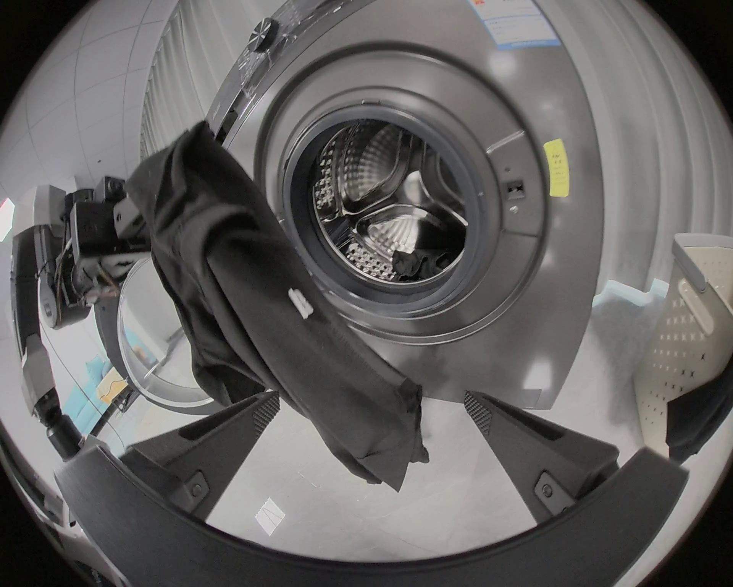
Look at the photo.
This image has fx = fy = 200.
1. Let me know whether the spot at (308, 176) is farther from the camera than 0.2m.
yes
